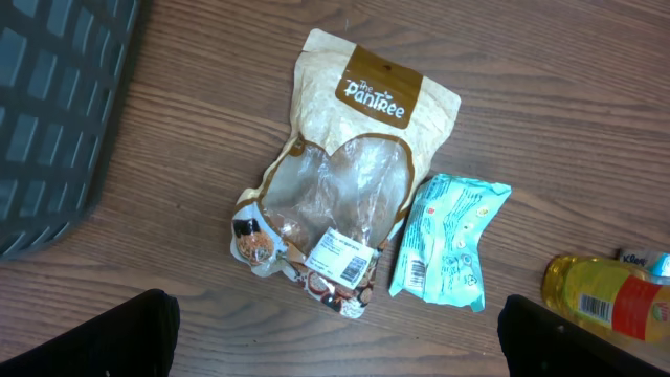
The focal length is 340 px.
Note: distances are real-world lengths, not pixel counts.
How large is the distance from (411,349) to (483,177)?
0.176 m

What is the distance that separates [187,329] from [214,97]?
209mm

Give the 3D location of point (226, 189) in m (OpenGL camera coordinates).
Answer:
(-0.099, 0.000, -0.306)

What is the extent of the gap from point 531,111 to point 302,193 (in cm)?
24.1

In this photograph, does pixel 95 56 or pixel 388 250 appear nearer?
pixel 95 56

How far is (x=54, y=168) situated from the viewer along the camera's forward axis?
0.212 m

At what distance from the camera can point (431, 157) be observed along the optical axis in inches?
12.30

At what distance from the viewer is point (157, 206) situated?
0.301m

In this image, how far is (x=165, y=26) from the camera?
30.5 centimetres

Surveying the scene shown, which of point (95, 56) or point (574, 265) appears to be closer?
point (95, 56)

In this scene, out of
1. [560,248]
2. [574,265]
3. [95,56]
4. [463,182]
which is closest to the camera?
[95,56]

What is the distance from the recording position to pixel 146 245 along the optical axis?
11.77 inches

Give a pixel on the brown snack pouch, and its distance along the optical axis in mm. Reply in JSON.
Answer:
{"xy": [366, 157], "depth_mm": 287}

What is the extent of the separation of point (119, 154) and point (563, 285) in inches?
16.43

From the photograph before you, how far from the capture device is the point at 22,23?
16.3cm

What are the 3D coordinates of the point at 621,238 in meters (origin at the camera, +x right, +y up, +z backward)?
(0.286, -0.049, -0.338)

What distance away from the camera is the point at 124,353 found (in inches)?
2.99

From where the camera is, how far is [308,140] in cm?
27.8
